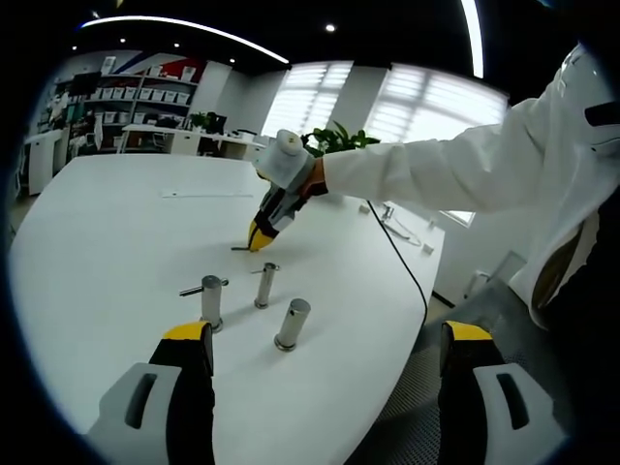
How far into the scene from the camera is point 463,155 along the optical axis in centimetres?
21.5

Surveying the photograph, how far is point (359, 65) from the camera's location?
2.332m

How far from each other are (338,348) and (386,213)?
3.037ft

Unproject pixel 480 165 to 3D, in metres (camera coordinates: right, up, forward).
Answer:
(0.207, 0.094, 0.201)

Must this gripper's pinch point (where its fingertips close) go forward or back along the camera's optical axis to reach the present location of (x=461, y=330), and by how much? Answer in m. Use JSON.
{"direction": "back", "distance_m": 0.032}

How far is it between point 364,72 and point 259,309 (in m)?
3.382

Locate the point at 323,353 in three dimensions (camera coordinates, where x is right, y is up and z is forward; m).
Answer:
(0.000, -0.136, 0.210)

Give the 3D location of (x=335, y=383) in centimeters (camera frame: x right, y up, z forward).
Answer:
(1.3, -15.6, 17.6)

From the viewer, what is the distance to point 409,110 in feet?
6.915

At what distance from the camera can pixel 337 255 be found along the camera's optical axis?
45.7cm

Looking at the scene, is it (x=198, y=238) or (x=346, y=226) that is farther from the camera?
(x=346, y=226)

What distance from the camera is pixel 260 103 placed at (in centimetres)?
381.8

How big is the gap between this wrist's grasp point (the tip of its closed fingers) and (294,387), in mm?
103

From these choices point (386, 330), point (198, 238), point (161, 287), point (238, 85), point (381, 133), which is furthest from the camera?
point (238, 85)

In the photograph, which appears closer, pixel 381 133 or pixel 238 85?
pixel 381 133

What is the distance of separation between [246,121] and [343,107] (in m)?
2.748

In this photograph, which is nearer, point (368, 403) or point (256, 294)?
point (368, 403)

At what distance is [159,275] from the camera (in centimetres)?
20.2

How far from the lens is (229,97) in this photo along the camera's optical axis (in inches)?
156.52

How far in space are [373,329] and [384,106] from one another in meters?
2.868

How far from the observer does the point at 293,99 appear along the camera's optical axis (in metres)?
3.278

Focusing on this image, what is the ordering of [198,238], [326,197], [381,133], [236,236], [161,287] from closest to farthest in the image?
[161,287] → [198,238] → [236,236] → [326,197] → [381,133]

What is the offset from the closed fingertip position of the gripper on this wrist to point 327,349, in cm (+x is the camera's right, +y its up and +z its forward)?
(0.2, -7.6, 10.2)

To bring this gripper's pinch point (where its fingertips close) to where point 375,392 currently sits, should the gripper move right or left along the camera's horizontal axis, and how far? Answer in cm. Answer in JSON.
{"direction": "right", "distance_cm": 5.5}

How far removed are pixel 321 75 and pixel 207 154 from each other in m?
2.543

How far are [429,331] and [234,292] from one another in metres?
0.317

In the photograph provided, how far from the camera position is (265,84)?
3695 millimetres
